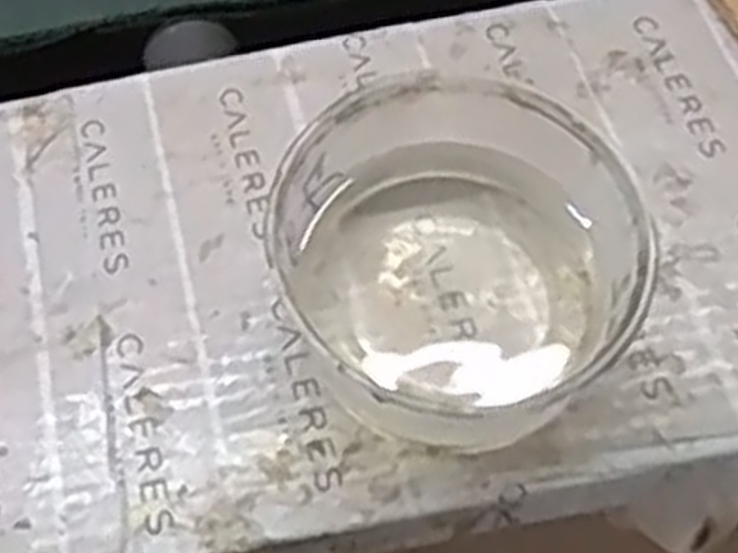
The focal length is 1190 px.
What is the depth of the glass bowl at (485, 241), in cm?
40.2
